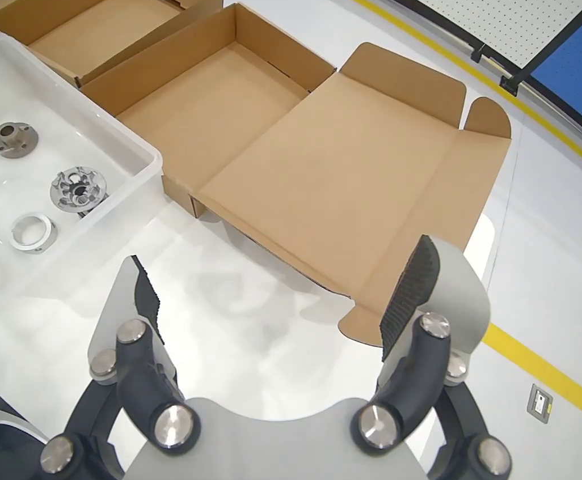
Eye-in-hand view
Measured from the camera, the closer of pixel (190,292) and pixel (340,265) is pixel (340,265).
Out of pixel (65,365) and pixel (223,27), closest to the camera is pixel (65,365).
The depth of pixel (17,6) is 35.5 cm.
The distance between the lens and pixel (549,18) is 119.6 cm.
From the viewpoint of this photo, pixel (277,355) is 32.6 cm away.
